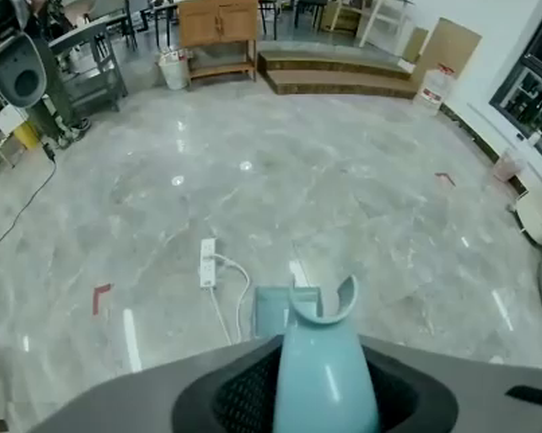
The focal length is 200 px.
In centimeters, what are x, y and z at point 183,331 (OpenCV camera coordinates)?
(-31.6, 39.0, 63.3)

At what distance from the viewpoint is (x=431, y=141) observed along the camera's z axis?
4.318 ft

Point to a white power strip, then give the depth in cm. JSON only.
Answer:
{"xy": [210, 262], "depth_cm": 76.9}

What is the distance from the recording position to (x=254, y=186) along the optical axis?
38.66 inches

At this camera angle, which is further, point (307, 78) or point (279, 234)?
point (307, 78)

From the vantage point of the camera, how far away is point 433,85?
1.396 m

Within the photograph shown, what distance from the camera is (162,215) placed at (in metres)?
0.895

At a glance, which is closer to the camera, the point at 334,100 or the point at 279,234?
the point at 279,234

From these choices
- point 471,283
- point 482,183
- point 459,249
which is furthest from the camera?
point 482,183

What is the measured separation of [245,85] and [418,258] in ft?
6.013

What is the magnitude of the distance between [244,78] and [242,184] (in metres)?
1.353

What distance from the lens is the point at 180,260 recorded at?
0.779m

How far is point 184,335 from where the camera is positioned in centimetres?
62.5

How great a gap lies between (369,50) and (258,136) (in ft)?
6.689

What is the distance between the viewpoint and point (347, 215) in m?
0.893

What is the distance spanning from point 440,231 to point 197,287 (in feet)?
3.895

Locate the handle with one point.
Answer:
[324, 428]

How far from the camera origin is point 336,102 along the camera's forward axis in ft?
4.972

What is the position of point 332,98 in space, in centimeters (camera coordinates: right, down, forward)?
(49.1, -101.0, 155.3)
